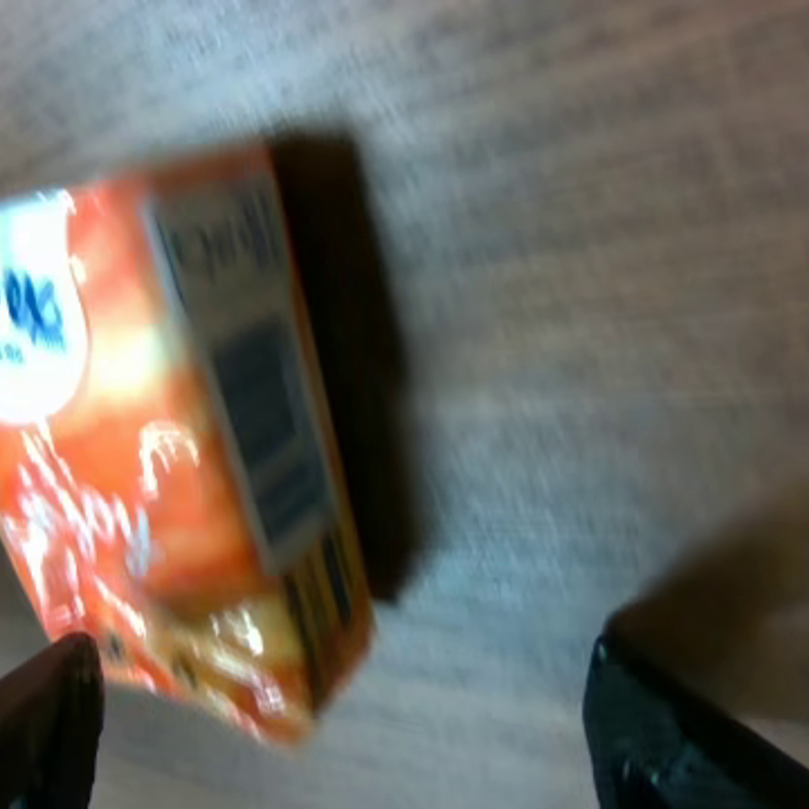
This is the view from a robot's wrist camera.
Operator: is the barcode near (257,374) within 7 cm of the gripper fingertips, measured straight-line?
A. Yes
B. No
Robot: A.
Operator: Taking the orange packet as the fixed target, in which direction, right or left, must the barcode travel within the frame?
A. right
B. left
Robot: B.
